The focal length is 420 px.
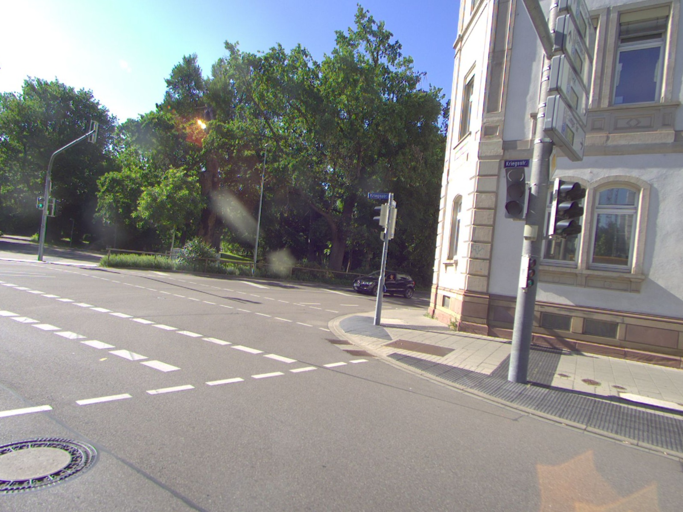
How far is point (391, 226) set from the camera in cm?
1167

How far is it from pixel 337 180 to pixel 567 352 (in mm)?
27192

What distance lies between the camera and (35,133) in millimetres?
45244

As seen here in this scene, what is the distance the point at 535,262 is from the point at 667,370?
4691mm

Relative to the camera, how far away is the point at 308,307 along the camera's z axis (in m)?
14.8

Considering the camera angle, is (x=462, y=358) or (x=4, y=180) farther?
(x=4, y=180)

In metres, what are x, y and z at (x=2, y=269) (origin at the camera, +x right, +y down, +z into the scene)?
(-11.72, 0.47, 14.23)

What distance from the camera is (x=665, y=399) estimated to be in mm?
6548

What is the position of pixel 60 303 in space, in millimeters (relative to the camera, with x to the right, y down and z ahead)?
(-6160, 993, 9041)

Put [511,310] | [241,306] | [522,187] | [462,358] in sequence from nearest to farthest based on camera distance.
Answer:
1. [522,187]
2. [462,358]
3. [511,310]
4. [241,306]

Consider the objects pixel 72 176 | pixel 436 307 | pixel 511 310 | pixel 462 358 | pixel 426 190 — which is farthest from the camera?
pixel 72 176

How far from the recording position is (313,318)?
39.2 ft

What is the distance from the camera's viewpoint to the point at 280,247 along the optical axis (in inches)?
2864

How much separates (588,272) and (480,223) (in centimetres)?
272

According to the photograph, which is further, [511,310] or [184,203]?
[184,203]

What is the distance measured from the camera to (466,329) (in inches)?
437

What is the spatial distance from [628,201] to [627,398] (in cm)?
528

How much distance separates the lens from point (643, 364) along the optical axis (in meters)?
9.08

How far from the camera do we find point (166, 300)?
11.6 m

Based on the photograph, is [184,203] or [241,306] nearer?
[241,306]

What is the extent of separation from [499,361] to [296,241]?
2345 inches

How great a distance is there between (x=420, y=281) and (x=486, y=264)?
82.8ft

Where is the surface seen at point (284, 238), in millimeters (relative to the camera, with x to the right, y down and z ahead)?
(-9238, -2722, 67164)
